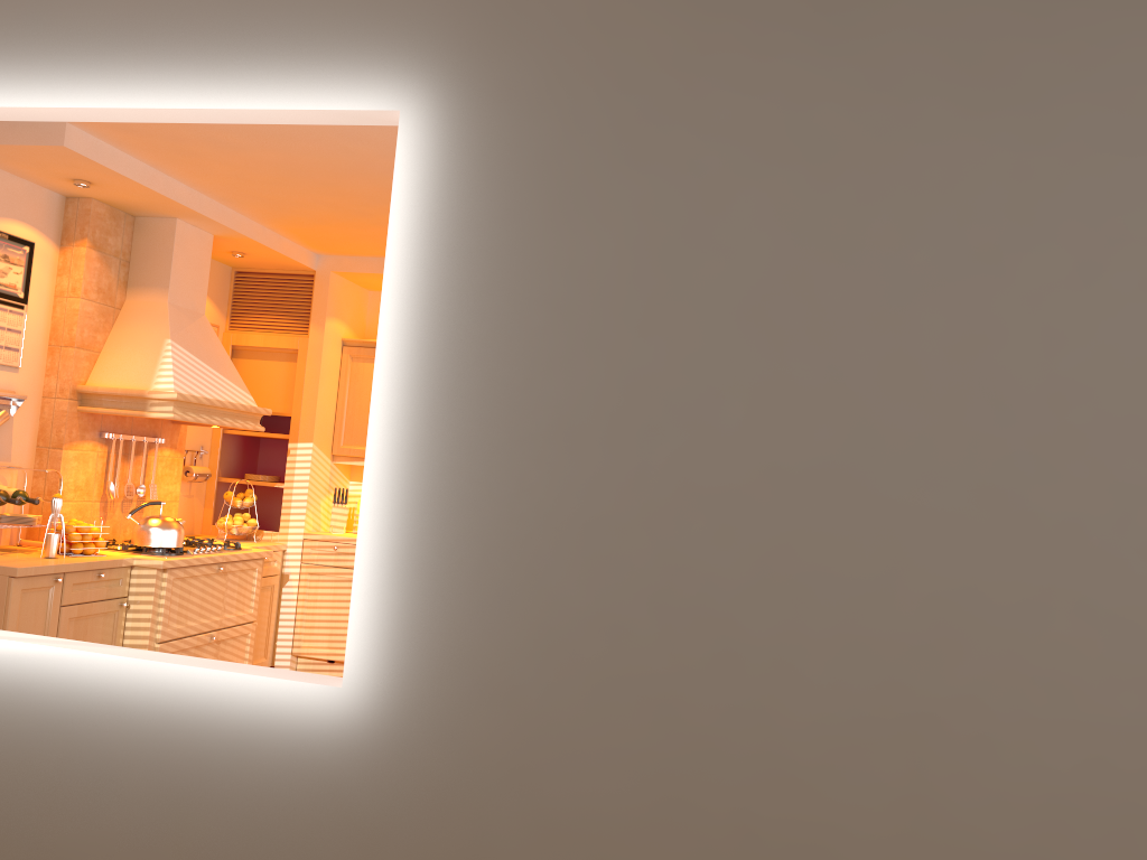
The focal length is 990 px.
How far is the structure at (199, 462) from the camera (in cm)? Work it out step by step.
Edges: (199, 447), (199, 481)
Real span ≈ 20.9 cm
Span in pixels = 481 - 447 = 34 px
Distance from the camera = focal length · real span / span in pixels = 990 · 20.9 / 34 = 608.6 cm
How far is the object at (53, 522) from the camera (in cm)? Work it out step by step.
Edges: (53, 495), (53, 557)
Real span ≈ 27.4 cm
Span in pixels = 557 - 495 = 62 px
Distance from the camera = focal length · real span / span in pixels = 990 · 27.4 / 62 = 437.5 cm
